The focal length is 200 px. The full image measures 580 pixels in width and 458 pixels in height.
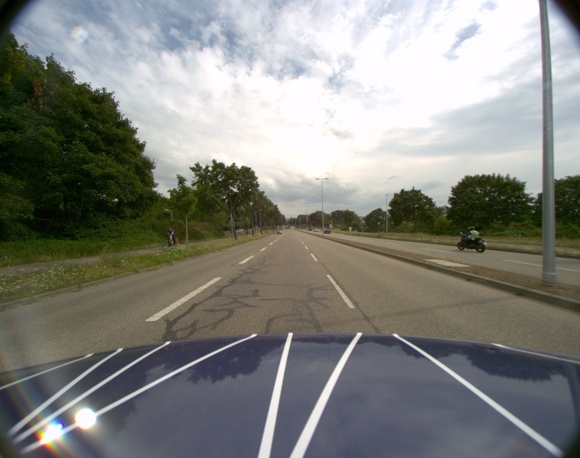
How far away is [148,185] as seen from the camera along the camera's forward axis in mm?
18460

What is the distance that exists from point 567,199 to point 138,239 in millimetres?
58076

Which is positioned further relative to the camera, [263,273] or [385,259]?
[385,259]

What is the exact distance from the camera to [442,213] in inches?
3025

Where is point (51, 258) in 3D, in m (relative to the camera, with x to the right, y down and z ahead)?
(-13.26, 1.50, 11.26)

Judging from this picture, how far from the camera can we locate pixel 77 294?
6050mm

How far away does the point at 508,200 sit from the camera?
3369 centimetres

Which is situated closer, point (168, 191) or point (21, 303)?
point (21, 303)

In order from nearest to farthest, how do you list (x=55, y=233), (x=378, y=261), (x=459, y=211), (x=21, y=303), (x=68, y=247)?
(x=21, y=303) → (x=378, y=261) → (x=68, y=247) → (x=55, y=233) → (x=459, y=211)

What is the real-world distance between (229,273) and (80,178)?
11.2 meters

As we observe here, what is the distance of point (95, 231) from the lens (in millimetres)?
14472

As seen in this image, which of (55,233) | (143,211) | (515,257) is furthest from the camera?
(143,211)

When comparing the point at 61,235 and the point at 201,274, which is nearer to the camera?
the point at 201,274

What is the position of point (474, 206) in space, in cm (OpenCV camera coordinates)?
(3236, -429, 3588)

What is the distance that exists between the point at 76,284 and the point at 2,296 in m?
1.46

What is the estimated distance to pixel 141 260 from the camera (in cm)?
1069

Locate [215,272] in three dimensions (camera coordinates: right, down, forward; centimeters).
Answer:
(-322, 174, 867)

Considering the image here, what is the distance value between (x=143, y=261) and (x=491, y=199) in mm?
55136

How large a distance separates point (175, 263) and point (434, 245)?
2183 centimetres

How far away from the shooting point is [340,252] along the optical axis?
45.7 ft

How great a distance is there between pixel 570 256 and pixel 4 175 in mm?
30405

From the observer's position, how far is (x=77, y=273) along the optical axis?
7429 millimetres

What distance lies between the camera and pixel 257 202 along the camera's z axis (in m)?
36.5
